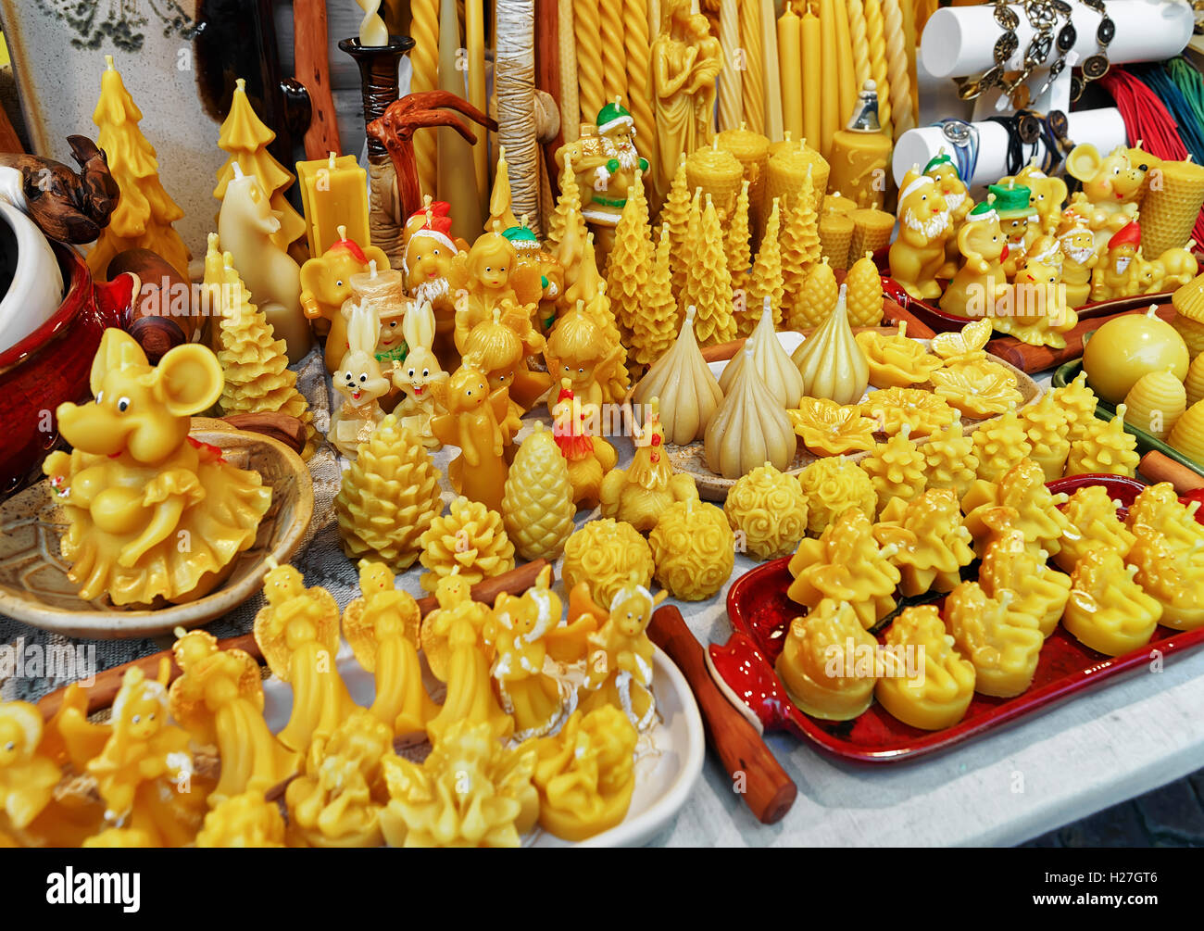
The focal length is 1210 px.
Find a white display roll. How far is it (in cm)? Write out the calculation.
Pixel: (997, 144)
Endpoints: (894, 157), (1122, 129)
Apparent size = √((1122 − 894)² + (157 − 129)²) = 230 px
Actual size ≈ 22.6 cm
Depth = focal length × actual size ÷ apparent size = 1210 × 22.6 ÷ 230 = 118.9 cm
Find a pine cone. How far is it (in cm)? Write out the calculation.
Pixel: (388, 497)
Endpoints: (377, 559), (396, 418)
Apparent size = √((396 − 377)² + (559 − 418)²) = 142 px
Actual size ≈ 9.0 cm
Depth = focal length × actual size ÷ apparent size = 1210 × 9.0 ÷ 142 = 76.7 cm
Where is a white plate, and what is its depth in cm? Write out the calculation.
Pixel: (650, 763)
Endpoints: (264, 691), (701, 771)
Apparent size = √((701 − 264)² + (771 − 691)²) = 444 px
Actual size ≈ 24.0 cm
Depth = focal length × actual size ÷ apparent size = 1210 × 24.0 ÷ 444 = 65.4 cm
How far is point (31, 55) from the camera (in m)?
0.92
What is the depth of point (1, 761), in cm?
54.0
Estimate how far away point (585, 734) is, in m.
0.61
